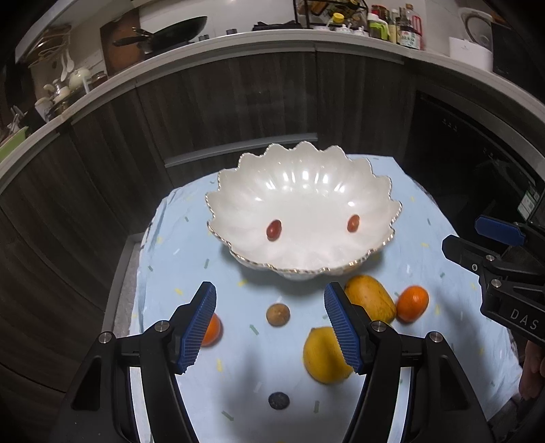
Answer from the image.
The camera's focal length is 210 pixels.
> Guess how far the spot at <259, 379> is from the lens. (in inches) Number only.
7.3
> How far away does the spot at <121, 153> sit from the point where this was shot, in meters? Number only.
0.612
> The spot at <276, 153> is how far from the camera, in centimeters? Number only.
38.2
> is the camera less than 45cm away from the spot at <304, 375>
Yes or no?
yes
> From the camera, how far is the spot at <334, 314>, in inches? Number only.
3.8
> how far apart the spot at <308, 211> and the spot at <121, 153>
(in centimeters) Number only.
73.9
